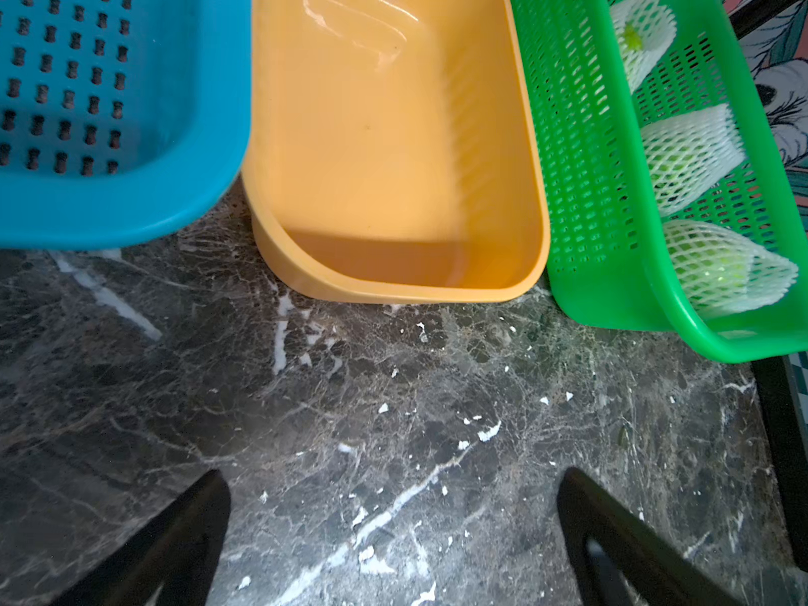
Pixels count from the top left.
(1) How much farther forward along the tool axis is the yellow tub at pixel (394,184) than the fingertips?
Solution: 6.8 in
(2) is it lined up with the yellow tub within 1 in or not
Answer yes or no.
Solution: no
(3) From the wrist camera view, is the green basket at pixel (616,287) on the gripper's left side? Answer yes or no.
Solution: no
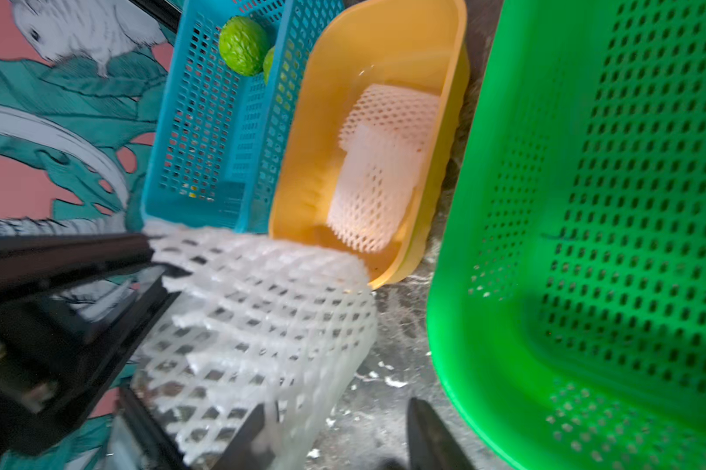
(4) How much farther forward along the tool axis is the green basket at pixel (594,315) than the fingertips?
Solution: 3.8 in
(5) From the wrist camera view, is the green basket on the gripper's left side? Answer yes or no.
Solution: no
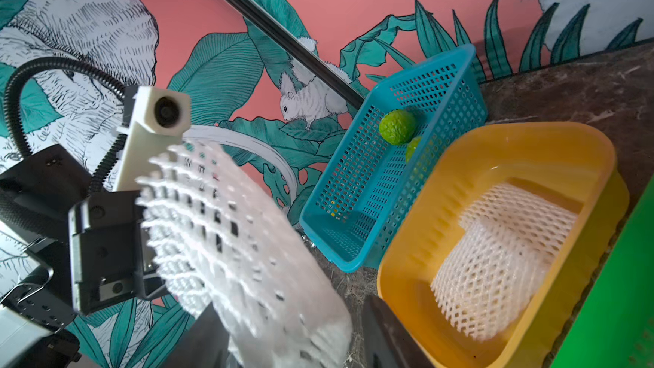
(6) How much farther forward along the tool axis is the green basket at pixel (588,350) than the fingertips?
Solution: 0.8 in
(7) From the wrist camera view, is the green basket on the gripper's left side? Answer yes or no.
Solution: no
